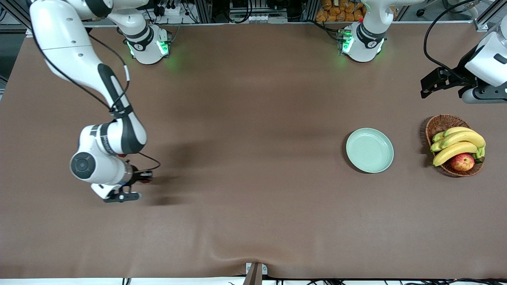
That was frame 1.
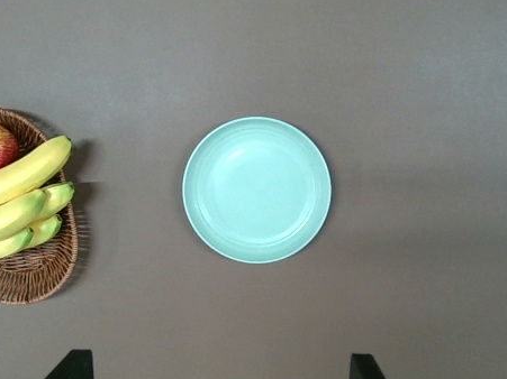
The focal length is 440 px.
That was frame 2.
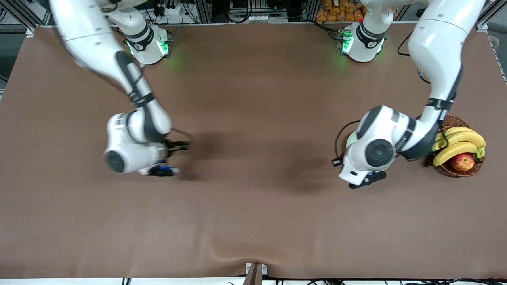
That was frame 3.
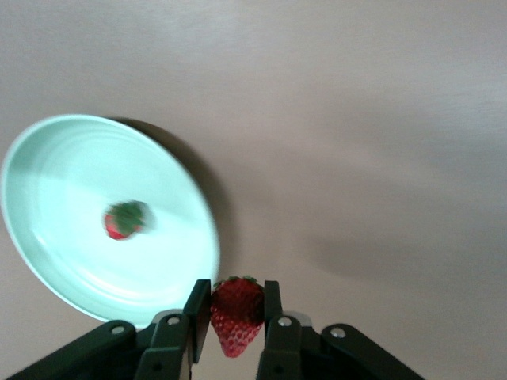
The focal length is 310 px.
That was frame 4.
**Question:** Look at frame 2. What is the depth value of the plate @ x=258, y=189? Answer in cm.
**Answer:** 60 centimeters, roughly.

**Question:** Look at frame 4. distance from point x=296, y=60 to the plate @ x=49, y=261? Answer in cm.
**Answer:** About 29 centimeters, straight-line.

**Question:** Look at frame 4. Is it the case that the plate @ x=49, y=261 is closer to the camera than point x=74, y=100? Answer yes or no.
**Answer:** No.

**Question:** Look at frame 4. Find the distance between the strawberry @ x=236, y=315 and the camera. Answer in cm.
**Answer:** 14 centimeters, roughly.

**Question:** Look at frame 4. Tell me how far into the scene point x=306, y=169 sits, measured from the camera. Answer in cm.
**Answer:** The camera is 23 centimeters from point x=306, y=169.

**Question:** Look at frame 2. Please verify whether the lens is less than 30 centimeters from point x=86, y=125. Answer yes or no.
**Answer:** No.

